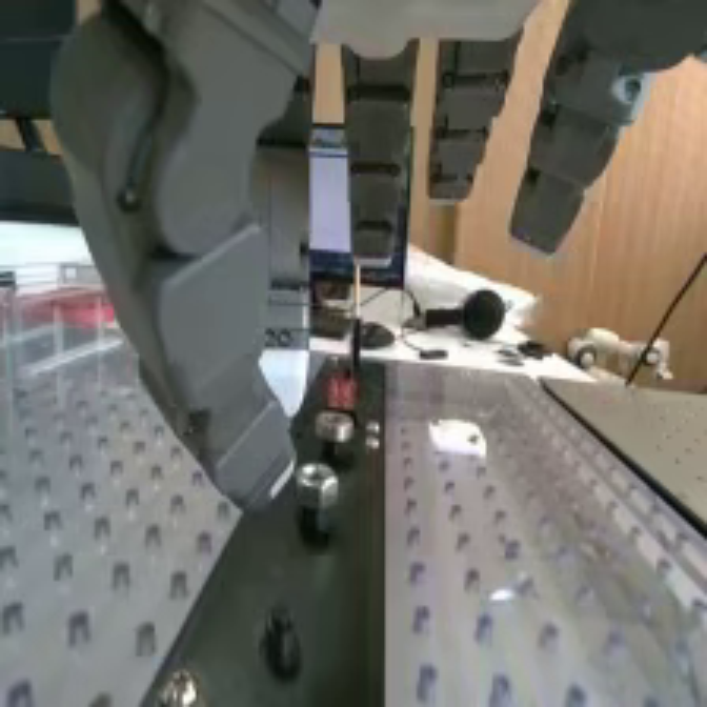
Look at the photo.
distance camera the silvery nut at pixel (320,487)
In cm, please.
Approximately 20.7 cm.
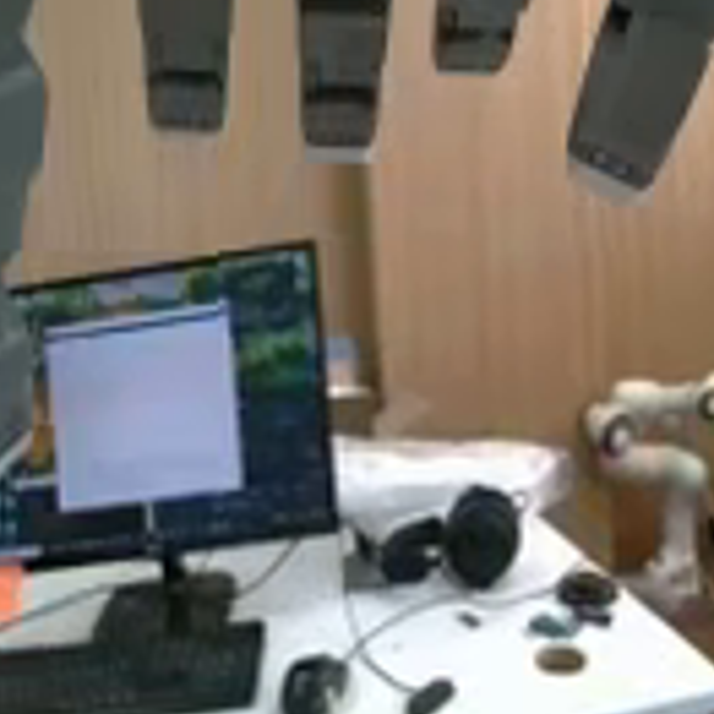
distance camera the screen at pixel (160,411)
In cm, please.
Approximately 107.7 cm.
